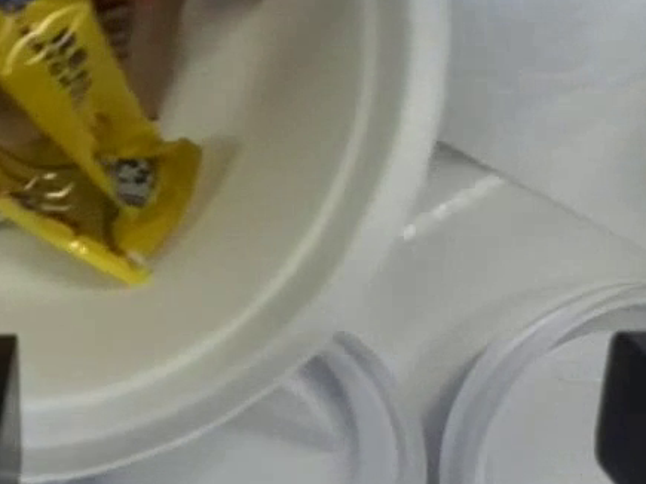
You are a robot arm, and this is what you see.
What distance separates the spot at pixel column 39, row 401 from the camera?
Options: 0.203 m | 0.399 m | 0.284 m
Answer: 0.203 m
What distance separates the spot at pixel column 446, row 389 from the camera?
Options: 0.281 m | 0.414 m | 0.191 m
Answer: 0.281 m
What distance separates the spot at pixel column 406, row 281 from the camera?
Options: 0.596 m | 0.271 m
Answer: 0.271 m
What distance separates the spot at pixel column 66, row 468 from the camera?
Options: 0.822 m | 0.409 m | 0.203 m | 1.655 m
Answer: 0.203 m
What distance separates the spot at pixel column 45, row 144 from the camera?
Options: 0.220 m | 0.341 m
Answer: 0.220 m
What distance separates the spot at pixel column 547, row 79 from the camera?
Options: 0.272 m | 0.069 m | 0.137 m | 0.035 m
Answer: 0.272 m
